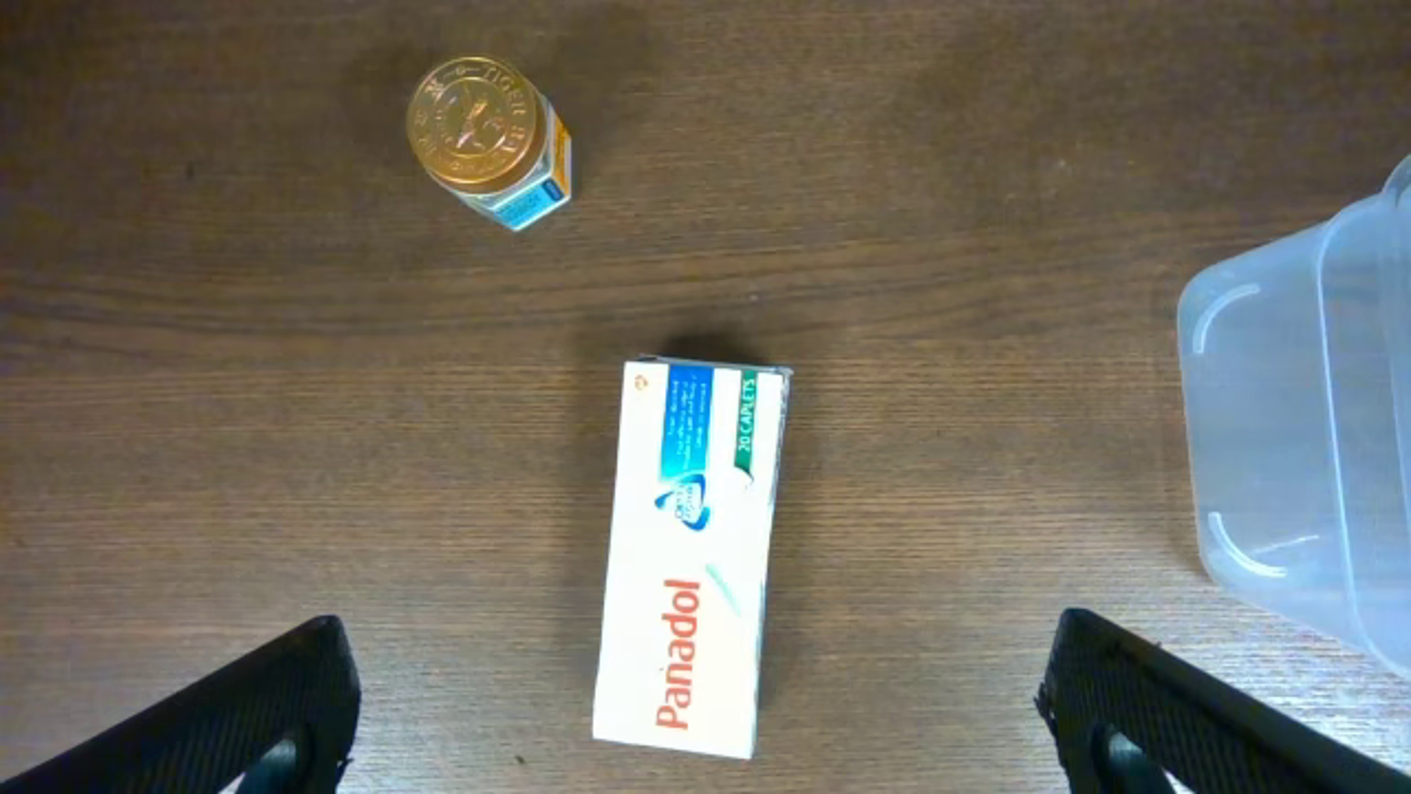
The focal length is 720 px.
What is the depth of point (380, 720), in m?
0.255
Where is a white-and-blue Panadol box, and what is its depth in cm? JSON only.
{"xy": [702, 409], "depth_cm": 22.3}
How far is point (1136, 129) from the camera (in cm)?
25.0
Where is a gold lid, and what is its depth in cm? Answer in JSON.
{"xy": [472, 111], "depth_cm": 20.7}
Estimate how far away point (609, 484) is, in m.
0.254
